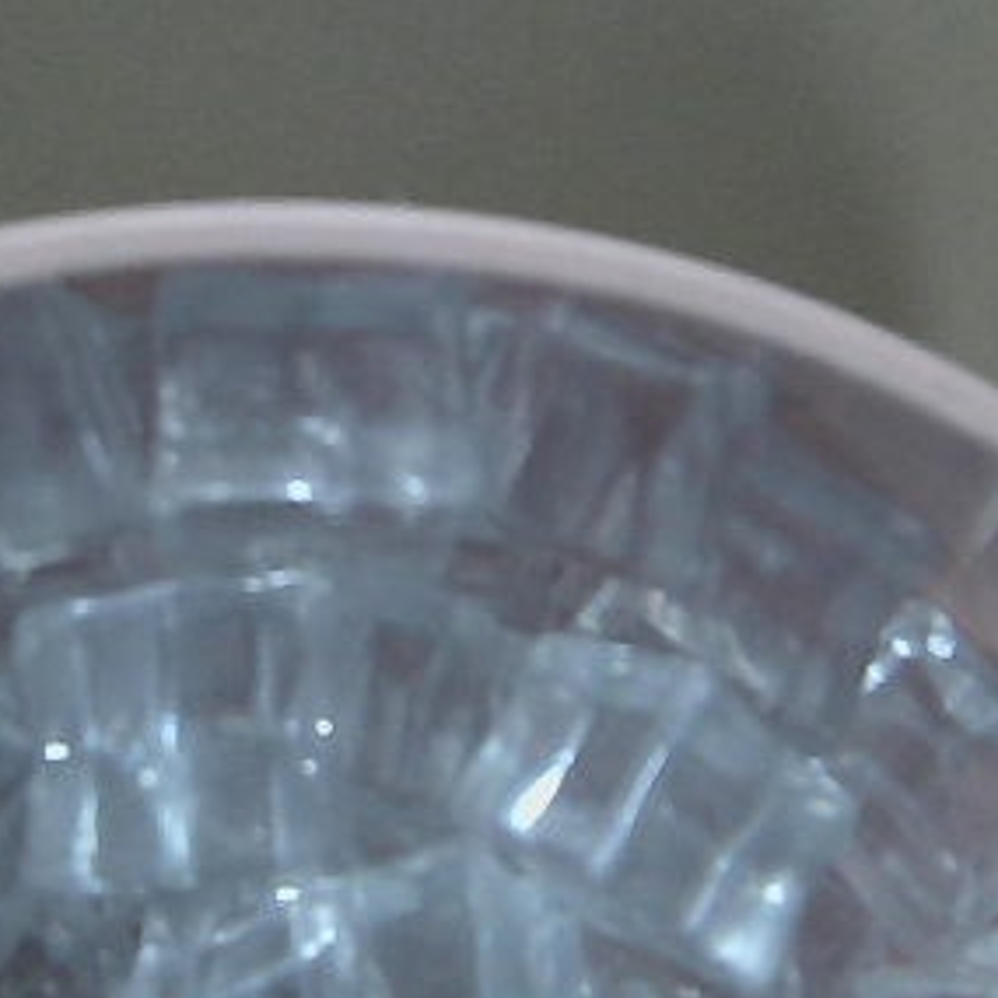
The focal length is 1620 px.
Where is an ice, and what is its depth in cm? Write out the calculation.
Location: (628, 775)
Endpoints: (499, 719), (812, 875)
Apparent size = √((812 - 499)² + (875 - 719)²) = 350 px
Physical size ≈ 3.6 cm
Depth = focal length · physical size / apparent size = 1620 · 3.6 / 350 = 16.7 cm
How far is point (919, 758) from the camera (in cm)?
16.9
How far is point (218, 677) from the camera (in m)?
0.161
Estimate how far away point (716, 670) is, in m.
0.166
